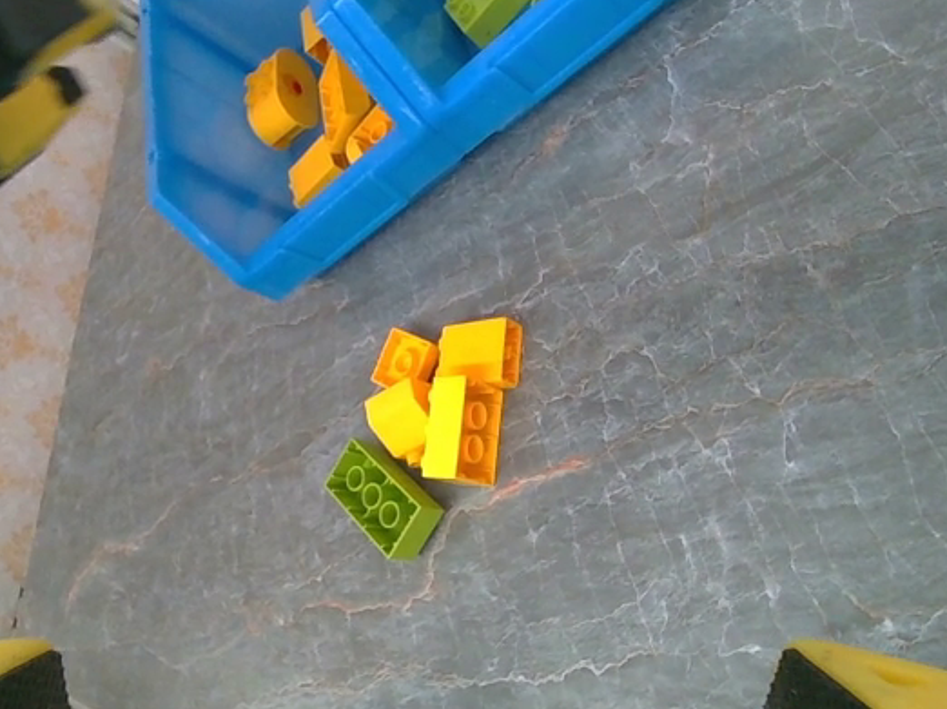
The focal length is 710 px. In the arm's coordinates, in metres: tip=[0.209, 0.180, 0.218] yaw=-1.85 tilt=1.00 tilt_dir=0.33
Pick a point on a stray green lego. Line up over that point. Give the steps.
Stray green lego: at (376, 492)
Spot straight below the gripper: (820, 646)
Offset right in the picture ≈ -0.192 m
Offset up in the picture ≈ 0.075 m
Picture right, in the arm's axes = (cos(yaw), sin(yaw)) = (cos(-1.85), sin(-1.85)) = (-0.276, -0.961)
Picture up, in the arm's axes = (-sin(yaw), cos(yaw)) = (0.961, -0.276)
Move = offset right × picture right + offset up × picture up = -0.192 × (-0.276, -0.961) + 0.075 × (0.961, -0.276) = (0.125, 0.164) m
Target = tip + move = (0.209, 0.180) + (0.125, 0.164) = (0.334, 0.344) m
Length of the move = √(0.125² + 0.164²) = 0.206 m
Lined up already (within 0.02 m)? 0.206 ≥ 0.02, so no
